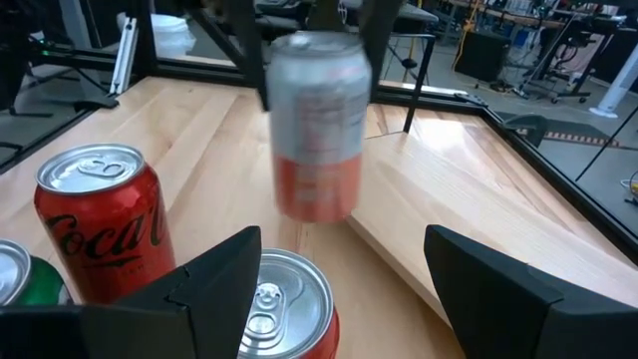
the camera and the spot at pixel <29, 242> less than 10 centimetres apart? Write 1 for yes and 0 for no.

0

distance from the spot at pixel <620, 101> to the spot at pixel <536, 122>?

It comes to 382 centimetres.

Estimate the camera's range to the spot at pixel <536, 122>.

It's 62 centimetres away.

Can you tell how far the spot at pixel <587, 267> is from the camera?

Its depth is about 28 centimetres.

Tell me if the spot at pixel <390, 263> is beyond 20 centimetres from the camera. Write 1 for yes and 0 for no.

1

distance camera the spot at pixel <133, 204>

Maybe 19 centimetres.

